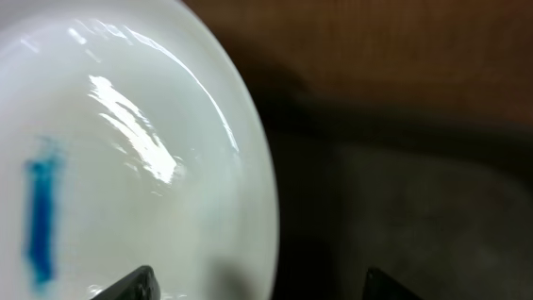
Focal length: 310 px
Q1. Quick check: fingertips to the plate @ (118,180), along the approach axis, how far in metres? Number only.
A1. 0.052

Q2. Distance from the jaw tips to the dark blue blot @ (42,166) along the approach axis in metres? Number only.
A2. 0.060

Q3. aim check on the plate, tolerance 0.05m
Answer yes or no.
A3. No

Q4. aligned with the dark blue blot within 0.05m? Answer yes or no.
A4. No

